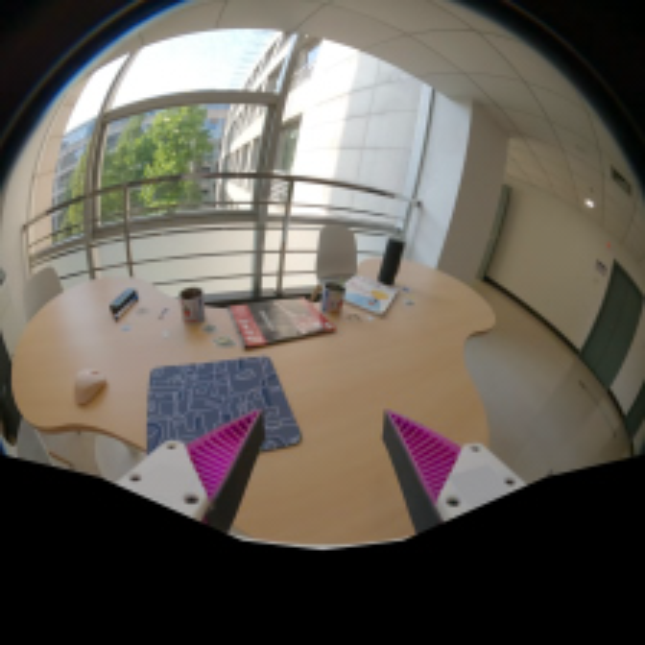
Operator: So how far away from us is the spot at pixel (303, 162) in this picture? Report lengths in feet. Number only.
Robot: 6.0
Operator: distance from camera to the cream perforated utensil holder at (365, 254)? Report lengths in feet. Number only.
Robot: not visible
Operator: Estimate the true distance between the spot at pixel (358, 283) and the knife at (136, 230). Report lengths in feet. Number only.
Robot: can't see any knife
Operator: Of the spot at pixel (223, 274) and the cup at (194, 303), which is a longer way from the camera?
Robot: spot at pixel (223, 274)
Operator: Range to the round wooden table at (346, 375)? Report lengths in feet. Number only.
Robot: 2.0
